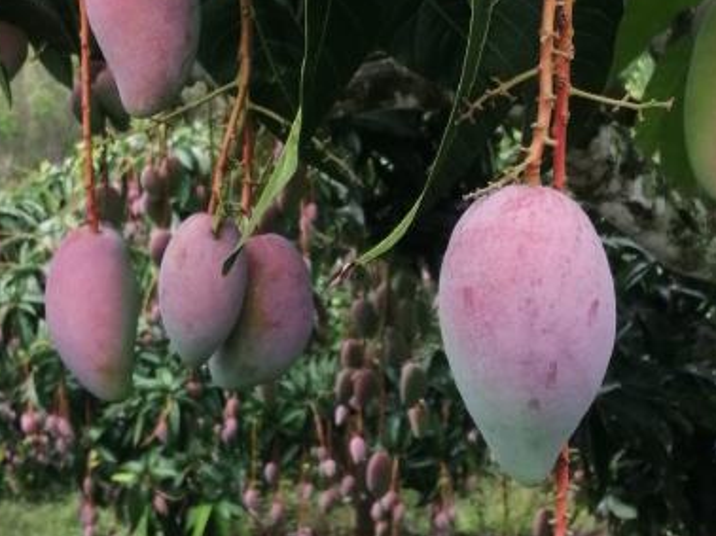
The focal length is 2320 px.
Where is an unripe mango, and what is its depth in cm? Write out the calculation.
Location: (525, 322)
Edges: (523, 184), (531, 482)
Size in pixels = sqrt((531 - 523)^2 + (482 - 184)^2) = 298 px
Actual size ≈ 11.5 cm
Distance from the camera = focal length * actual size / size in pixels = 2320 * 11.5 / 298 = 89.5 cm
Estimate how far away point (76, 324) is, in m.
1.250
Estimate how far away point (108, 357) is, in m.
1.259
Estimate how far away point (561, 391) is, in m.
0.902
